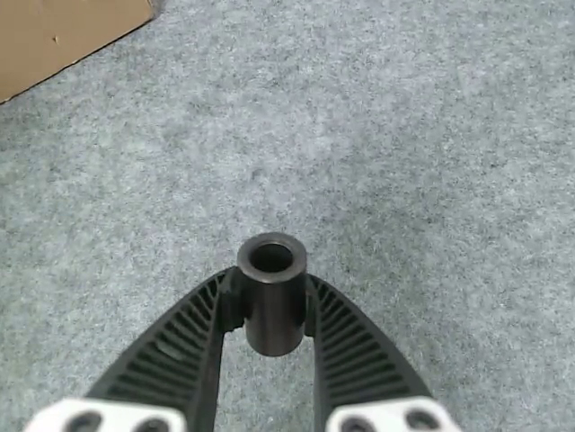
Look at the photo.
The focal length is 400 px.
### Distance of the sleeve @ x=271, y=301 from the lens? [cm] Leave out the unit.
11.6

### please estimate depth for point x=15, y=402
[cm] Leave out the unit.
21.5

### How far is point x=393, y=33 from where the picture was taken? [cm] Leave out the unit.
29.1

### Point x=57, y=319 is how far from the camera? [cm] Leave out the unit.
22.9

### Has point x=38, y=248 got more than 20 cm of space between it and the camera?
yes

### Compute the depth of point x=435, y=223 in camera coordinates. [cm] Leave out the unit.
24.3

